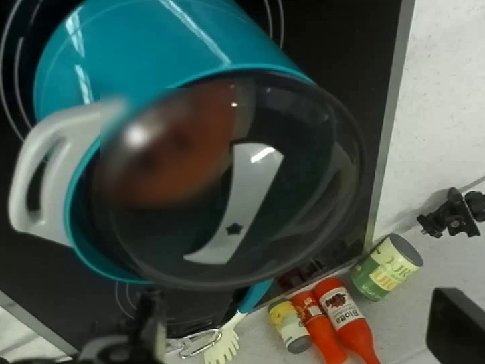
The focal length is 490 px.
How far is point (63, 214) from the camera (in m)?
0.169
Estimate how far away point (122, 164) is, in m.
0.159
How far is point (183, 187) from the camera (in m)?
0.176
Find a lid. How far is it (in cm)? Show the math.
Pixel: (217, 186)
Edges: (117, 258), (341, 105)
Size in pixels = √((341 − 117)² + (258 − 105)²) = 271 px
True size ≈ 10.5 cm
Depth = focal length × true size ÷ size in pixels = 490 × 10.5 ÷ 271 = 19.0 cm
